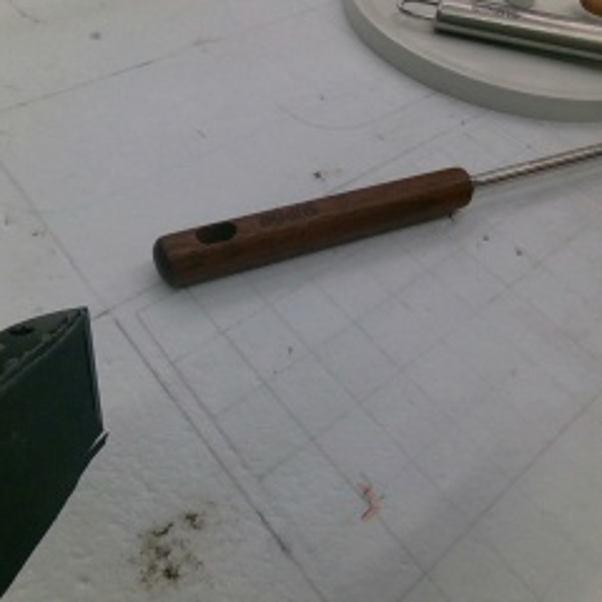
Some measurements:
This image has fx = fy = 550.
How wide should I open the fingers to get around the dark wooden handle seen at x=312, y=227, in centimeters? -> 1.8
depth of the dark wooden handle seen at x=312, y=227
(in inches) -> 7.9
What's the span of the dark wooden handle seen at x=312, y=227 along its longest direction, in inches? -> 5.0
